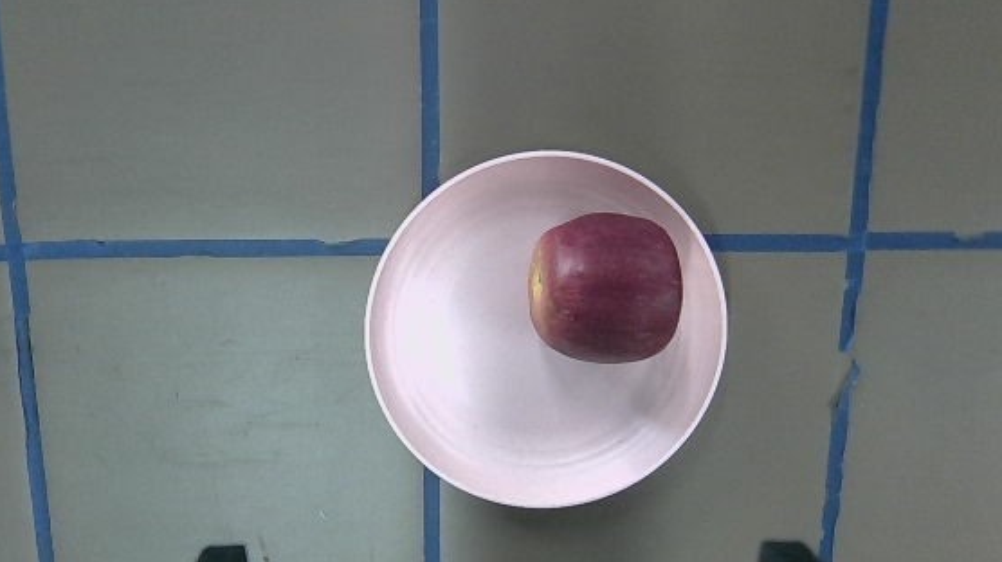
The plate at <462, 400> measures 0.196 m across.
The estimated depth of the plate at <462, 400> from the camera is 0.485 m.
